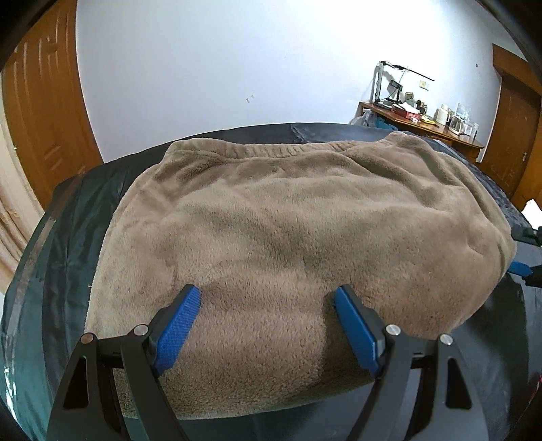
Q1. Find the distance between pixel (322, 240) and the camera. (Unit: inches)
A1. 4.8 inches

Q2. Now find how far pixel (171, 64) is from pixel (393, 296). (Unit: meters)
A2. 1.364 meters

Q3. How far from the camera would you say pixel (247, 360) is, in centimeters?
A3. 8.2 centimeters

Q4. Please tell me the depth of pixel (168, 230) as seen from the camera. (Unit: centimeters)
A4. 13.6 centimeters

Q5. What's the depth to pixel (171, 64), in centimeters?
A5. 81.0 centimeters

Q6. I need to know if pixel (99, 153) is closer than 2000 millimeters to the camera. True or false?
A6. True

